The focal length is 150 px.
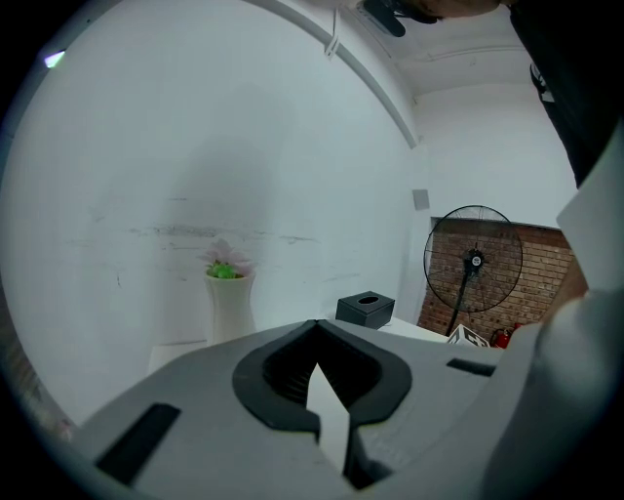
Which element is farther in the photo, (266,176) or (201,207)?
(266,176)

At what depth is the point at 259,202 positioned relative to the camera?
37.8cm

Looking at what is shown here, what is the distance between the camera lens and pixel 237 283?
181 millimetres

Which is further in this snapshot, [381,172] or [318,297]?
[381,172]

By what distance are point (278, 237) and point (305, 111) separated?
18.34 inches

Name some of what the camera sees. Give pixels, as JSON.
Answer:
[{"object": "fan", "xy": [475, 263]}]

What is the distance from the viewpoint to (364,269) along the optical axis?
74.6cm

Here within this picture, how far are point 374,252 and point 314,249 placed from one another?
45.2cm

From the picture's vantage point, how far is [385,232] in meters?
0.869

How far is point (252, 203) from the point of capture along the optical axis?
0.365 m

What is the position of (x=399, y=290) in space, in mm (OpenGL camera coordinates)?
(804, -383, -1225)

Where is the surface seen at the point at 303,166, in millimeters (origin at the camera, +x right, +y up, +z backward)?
(-29, 272, -446)

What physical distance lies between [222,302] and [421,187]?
165.7 centimetres

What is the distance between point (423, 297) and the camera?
135.0cm

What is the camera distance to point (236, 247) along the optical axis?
35.3cm

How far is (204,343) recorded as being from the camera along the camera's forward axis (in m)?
0.310

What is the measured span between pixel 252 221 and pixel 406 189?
1.266m

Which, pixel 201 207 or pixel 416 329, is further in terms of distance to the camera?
pixel 416 329
